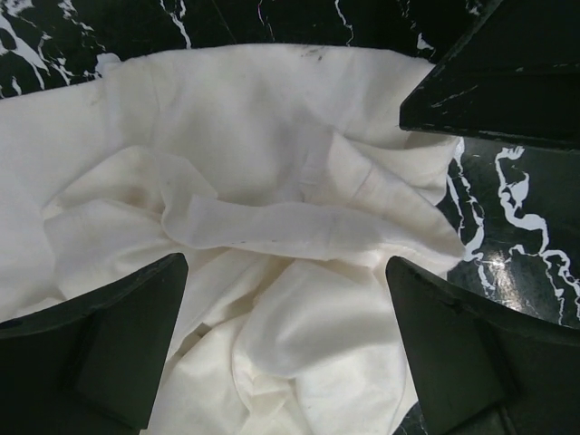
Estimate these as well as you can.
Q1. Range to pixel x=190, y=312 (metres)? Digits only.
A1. 0.171

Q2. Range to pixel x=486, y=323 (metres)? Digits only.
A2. 0.081

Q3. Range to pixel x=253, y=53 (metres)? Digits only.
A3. 0.187

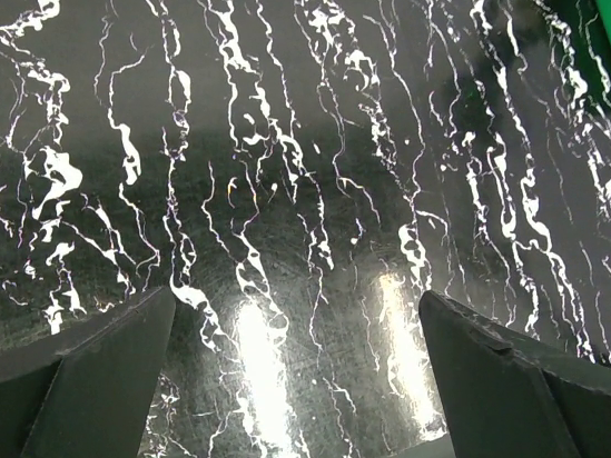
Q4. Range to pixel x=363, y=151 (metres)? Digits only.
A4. 0.437

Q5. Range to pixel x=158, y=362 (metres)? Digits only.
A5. 0.131

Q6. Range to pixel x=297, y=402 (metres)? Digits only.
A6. 0.364

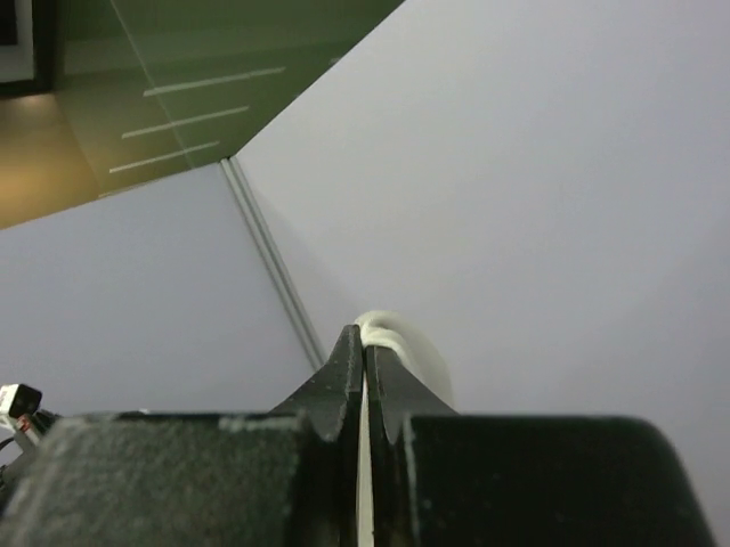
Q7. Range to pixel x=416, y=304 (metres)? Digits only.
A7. 0.682

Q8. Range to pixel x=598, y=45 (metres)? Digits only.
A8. 0.392

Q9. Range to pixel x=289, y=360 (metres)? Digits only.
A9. 0.952

